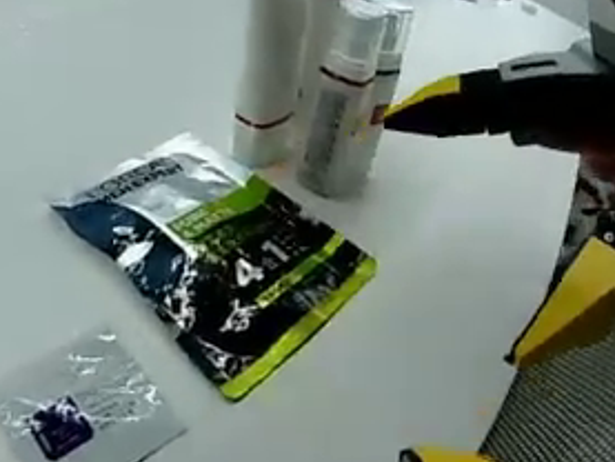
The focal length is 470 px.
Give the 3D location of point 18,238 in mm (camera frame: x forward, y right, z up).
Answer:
(223, -157, -4)

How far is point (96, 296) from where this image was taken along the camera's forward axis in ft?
0.696

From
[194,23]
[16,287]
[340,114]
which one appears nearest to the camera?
[16,287]

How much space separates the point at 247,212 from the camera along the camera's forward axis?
0.899 feet

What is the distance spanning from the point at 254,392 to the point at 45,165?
0.656 ft

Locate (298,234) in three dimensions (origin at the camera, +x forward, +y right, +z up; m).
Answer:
(0.272, -0.005, -0.002)

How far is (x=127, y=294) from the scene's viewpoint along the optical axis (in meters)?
0.218

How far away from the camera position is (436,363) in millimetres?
237

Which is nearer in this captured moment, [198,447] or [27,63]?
[198,447]

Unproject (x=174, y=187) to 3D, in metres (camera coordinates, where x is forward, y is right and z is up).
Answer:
(0.275, -0.080, 0.026)

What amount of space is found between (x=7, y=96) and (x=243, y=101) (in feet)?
0.684

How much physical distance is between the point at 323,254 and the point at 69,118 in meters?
0.214

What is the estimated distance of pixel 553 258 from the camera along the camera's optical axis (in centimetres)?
33.2

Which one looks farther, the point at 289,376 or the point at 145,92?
the point at 145,92

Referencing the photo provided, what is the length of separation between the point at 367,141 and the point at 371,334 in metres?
0.128

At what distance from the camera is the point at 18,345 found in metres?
0.180

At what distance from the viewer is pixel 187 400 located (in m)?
0.188

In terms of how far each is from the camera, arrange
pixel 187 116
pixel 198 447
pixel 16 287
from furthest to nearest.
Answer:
pixel 187 116 > pixel 16 287 > pixel 198 447

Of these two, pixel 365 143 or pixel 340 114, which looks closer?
pixel 340 114

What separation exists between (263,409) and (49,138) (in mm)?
239

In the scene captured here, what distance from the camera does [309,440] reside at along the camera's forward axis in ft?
0.624

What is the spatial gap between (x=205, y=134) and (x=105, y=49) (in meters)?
0.181

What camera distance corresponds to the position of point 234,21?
0.524m
